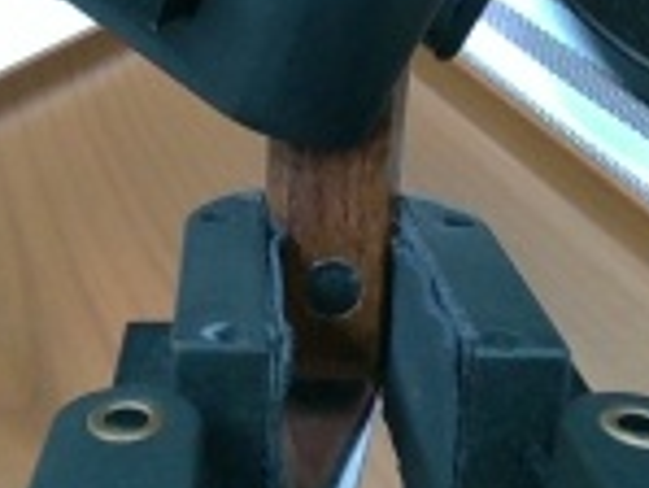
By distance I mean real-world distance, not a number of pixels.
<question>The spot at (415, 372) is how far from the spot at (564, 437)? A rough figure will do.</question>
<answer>About 2 cm.</answer>
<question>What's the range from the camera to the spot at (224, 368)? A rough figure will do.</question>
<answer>Maybe 7 cm.</answer>
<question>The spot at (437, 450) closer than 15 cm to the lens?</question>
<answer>Yes</answer>
